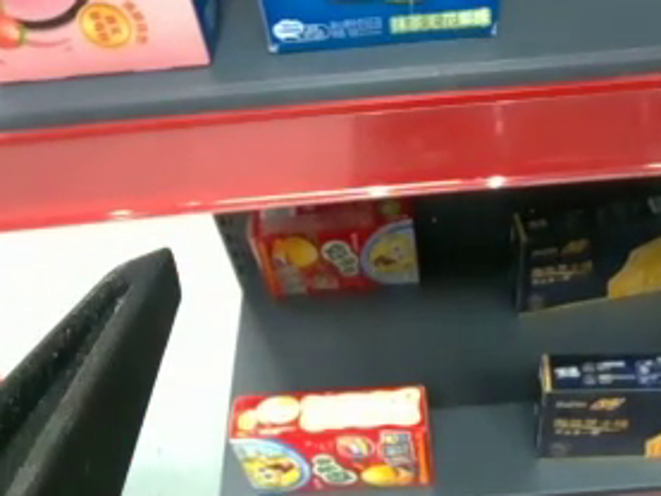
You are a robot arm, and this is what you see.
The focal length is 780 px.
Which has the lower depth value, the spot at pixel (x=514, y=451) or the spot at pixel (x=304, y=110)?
spot at pixel (x=304, y=110)
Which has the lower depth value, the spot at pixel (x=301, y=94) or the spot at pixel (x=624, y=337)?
spot at pixel (x=301, y=94)
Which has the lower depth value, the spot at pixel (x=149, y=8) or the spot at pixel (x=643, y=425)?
spot at pixel (x=149, y=8)
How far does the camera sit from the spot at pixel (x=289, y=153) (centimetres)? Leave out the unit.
32.3
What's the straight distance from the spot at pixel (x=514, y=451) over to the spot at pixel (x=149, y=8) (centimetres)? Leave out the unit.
52.4
